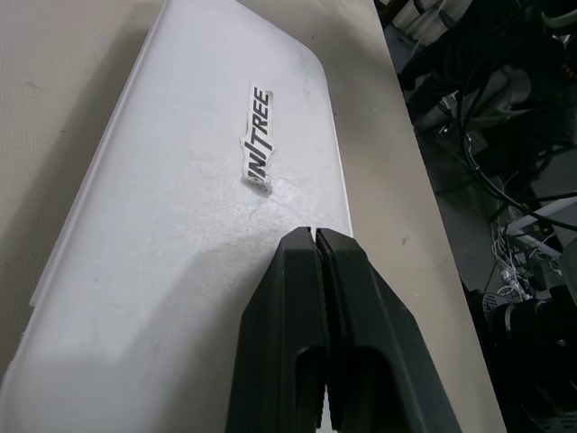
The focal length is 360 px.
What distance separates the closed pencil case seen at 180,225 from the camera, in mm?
88 millimetres.
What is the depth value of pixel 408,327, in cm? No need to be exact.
6 centimetres.
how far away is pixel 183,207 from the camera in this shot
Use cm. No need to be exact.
9 centimetres.
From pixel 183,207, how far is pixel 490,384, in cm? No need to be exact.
17 centimetres.
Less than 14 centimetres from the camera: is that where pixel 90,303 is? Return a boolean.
True
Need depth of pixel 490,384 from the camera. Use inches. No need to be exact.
7 inches.
